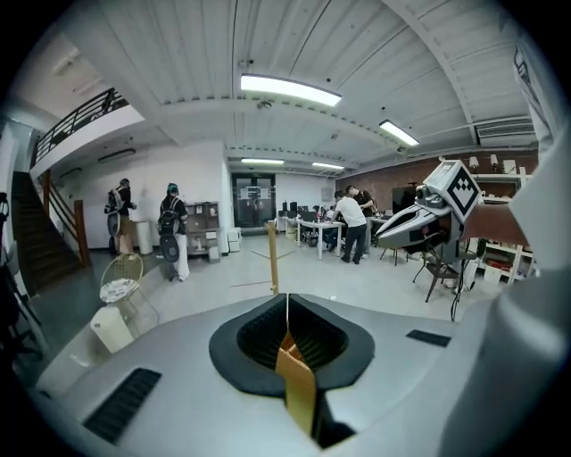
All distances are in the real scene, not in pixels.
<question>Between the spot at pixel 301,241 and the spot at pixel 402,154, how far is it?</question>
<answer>~4.37 m</answer>
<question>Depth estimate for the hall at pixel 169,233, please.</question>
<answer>Estimated at 1.76 m.</answer>
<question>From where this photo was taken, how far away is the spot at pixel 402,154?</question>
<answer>It's roughly 3.15 m from the lens.</answer>
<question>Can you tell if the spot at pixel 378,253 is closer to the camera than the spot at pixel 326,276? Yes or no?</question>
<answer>no</answer>
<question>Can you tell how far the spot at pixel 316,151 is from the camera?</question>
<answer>Roughly 3.87 m.</answer>
